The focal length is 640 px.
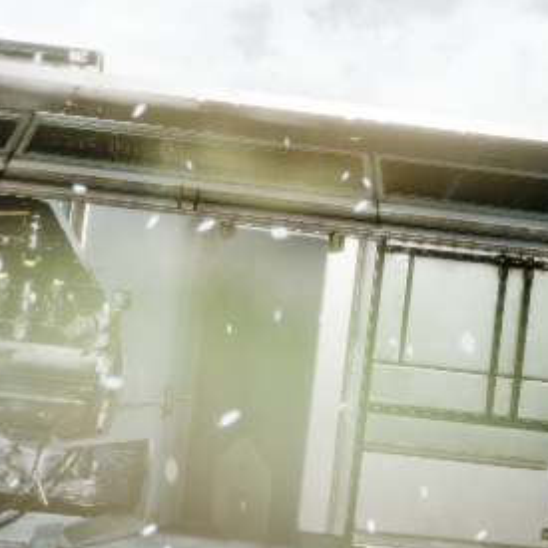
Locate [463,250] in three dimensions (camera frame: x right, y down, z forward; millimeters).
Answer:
(1681, -238, 5737)

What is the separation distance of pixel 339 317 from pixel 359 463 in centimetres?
129

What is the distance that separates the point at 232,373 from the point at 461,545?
2.52m

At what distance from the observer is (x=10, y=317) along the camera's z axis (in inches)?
545

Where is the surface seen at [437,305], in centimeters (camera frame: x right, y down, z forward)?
(145, 26, 576)

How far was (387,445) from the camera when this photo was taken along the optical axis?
5.84 meters

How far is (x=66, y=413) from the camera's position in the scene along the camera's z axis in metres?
9.78

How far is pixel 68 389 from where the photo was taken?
10945mm

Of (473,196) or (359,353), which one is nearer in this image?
(359,353)

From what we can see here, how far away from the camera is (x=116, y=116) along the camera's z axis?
7.69 meters

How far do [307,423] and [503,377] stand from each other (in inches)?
70.3

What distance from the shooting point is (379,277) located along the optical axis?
582 cm

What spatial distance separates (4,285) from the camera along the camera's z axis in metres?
12.3

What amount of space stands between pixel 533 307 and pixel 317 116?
3.91 m

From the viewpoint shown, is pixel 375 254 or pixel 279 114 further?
pixel 279 114

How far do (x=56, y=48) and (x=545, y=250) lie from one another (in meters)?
8.87

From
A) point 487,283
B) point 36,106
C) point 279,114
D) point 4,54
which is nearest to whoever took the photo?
point 487,283

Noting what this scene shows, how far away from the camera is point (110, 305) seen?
16.8ft

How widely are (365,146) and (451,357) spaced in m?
3.17

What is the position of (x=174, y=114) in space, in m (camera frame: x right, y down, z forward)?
(-1.27, -2.05, 7.91)

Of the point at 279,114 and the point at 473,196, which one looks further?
the point at 473,196

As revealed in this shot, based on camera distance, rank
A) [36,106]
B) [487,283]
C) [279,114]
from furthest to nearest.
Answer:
1. [279,114]
2. [36,106]
3. [487,283]

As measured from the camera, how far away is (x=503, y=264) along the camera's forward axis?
5768 mm
